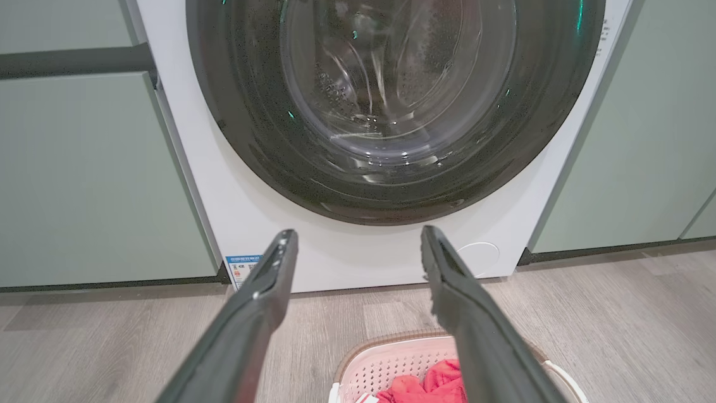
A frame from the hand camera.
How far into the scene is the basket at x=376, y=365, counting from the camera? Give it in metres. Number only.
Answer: 0.440
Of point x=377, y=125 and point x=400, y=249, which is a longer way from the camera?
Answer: point x=400, y=249
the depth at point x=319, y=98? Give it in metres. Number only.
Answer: 0.431
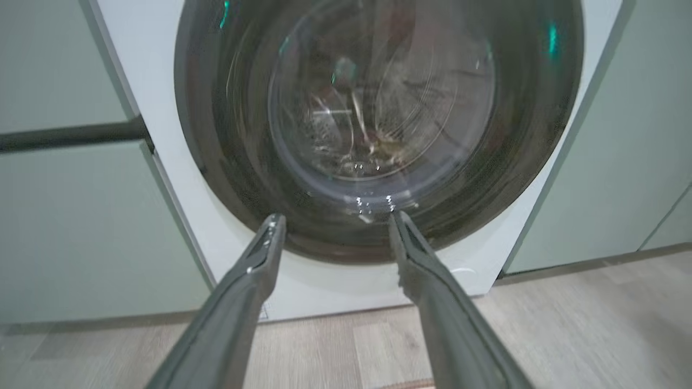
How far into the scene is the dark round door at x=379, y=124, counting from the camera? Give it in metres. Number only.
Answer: 0.381
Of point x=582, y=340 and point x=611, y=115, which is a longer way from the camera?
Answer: point x=582, y=340
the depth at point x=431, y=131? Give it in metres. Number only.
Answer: 0.392
